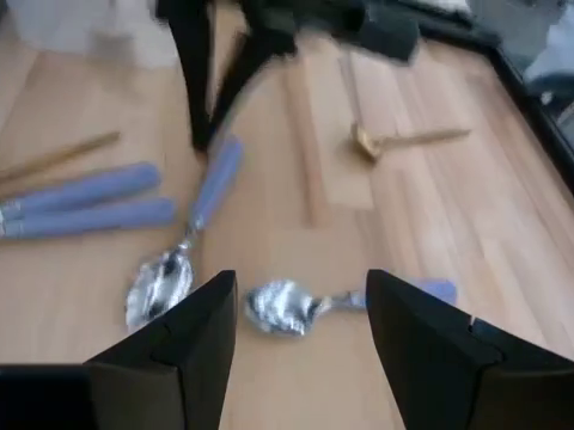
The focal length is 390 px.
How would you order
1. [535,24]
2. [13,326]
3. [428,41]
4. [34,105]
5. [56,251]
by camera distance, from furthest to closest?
[535,24] → [428,41] → [34,105] → [56,251] → [13,326]

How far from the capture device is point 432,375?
2.92 inches

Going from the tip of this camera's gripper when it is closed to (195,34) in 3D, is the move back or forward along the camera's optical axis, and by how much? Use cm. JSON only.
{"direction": "forward", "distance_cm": 6.7}

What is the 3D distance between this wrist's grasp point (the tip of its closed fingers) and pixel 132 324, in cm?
13.6

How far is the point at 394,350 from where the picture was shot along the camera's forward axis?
0.089 m

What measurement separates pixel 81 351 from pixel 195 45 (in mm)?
161

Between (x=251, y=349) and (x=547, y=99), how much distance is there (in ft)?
1.650

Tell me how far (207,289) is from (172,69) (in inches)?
11.56

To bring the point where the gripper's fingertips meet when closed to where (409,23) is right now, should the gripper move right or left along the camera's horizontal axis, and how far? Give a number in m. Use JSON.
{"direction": "right", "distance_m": 0.052}

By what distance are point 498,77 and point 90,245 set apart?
1.802 feet

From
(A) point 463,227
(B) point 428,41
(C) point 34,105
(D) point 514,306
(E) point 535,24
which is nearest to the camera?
(C) point 34,105

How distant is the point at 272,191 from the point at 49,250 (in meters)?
0.150

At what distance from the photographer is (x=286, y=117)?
1.126 ft

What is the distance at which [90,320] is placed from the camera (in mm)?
199

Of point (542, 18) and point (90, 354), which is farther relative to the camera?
point (542, 18)

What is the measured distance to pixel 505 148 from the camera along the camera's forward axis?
43.2cm

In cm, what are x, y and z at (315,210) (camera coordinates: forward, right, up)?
(29.2, 2.1, 0.3)

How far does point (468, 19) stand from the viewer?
22.14 inches

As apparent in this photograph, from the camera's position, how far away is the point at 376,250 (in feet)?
0.950

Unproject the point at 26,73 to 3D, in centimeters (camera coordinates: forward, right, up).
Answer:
(27.9, -19.5, 10.6)

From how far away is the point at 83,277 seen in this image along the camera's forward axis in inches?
8.26

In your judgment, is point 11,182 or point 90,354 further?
point 11,182

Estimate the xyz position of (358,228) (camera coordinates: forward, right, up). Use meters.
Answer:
(0.296, 0.054, -0.010)

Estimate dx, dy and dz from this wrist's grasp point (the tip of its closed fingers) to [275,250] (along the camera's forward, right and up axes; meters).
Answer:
(0.152, -0.014, -0.005)

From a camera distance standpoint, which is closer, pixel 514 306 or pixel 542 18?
pixel 514 306

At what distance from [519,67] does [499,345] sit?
0.578 m

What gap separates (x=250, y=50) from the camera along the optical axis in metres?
0.184
